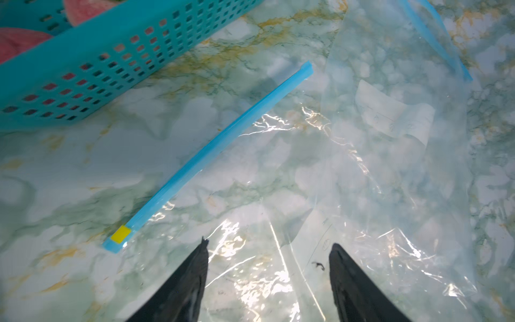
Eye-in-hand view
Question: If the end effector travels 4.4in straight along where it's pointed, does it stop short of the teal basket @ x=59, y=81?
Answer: Nope.

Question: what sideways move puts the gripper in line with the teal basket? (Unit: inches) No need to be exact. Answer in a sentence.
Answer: Measured left/right from the fingertips, the teal basket sits 5in to the left.

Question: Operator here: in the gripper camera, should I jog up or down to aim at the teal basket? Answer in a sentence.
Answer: To face the teal basket head-on, the arm should shift in its camera frame up.

